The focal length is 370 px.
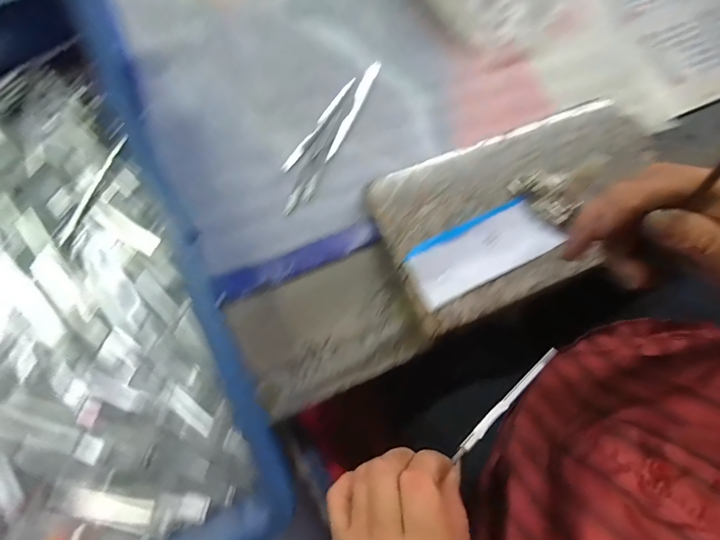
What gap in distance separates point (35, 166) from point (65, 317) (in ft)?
0.42

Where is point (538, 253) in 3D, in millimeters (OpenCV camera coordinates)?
(141, -13, 287)

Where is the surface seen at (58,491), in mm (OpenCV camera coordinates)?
(-214, 158, 260)

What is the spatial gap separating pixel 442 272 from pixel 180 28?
0.34 m

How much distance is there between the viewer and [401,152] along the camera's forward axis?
33.4cm

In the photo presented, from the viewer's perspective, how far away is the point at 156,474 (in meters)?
0.26

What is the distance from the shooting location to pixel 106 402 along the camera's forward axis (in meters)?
0.27

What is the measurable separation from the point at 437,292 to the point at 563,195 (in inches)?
4.92

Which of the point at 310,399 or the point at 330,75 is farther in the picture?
the point at 330,75

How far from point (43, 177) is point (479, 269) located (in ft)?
1.18

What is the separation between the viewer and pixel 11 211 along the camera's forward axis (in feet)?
0.94

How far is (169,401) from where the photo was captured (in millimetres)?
268

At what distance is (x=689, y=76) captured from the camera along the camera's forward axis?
0.36 m

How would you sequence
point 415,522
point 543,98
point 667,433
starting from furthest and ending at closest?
point 543,98 → point 667,433 → point 415,522

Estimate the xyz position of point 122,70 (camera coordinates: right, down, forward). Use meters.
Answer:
(-0.218, -0.184, 0.337)

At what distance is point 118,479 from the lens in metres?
0.26

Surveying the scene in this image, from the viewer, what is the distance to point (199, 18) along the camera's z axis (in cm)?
35.5

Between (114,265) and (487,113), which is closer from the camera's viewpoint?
(114,265)

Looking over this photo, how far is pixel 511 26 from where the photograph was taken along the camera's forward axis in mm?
342

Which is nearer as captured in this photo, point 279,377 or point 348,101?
point 279,377

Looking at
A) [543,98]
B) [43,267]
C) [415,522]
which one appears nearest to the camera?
[415,522]

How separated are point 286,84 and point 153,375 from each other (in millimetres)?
279

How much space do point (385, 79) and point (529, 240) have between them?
20.3 centimetres
